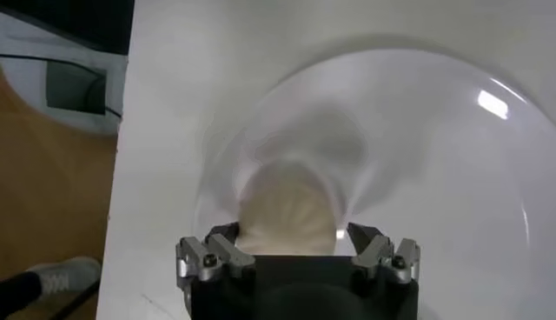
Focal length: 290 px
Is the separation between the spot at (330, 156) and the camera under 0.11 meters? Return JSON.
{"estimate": false}
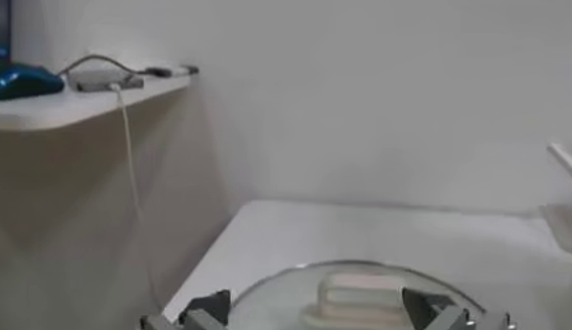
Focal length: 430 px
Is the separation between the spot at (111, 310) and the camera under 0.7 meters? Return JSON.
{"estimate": false}
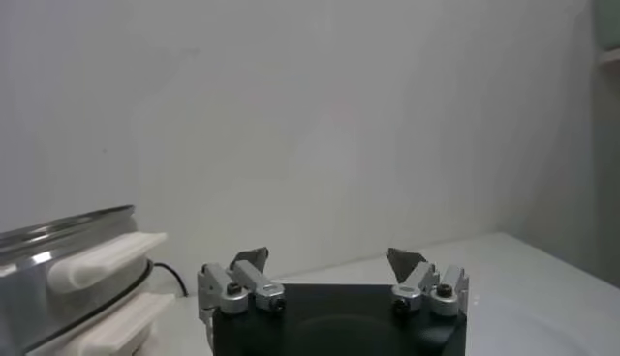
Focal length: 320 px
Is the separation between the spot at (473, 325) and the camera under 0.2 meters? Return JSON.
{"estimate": false}
